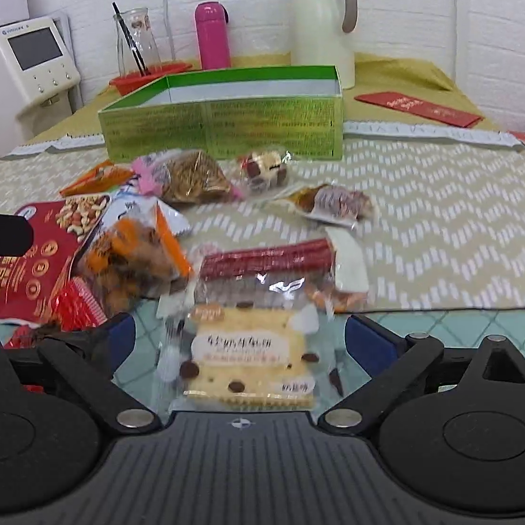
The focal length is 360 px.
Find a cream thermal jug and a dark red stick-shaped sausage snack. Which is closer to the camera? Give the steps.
Cream thermal jug: at (323, 22), depth ~ 57.1 cm
Dark red stick-shaped sausage snack: at (269, 259), depth ~ 20.4 cm
Comparison: 20.4 < 57.1
Closer to the camera: dark red stick-shaped sausage snack
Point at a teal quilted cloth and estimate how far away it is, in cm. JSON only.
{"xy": [477, 323], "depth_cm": 16.6}
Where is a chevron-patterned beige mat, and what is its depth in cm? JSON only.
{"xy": [454, 214], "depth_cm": 25.7}
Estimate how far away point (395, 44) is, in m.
0.660
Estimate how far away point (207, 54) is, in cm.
68.5
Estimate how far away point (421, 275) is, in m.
0.206
